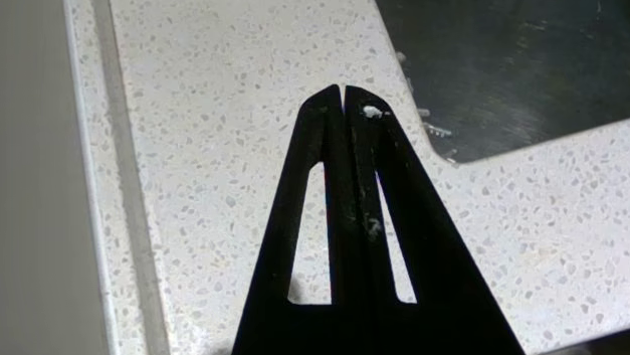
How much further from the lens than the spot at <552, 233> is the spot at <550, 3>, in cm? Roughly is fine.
32 cm

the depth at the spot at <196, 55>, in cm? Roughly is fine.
38 cm

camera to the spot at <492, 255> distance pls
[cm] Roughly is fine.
33 cm

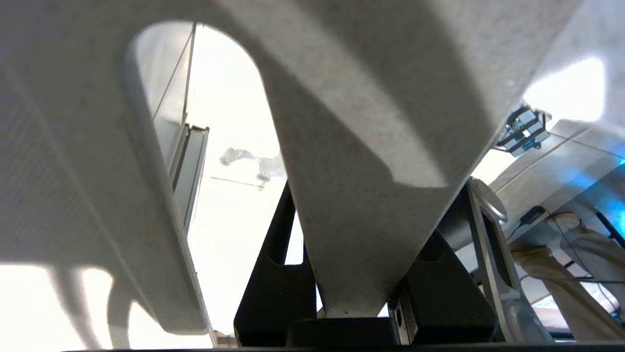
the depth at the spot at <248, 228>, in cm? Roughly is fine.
144 cm

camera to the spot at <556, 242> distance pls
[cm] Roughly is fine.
168 cm

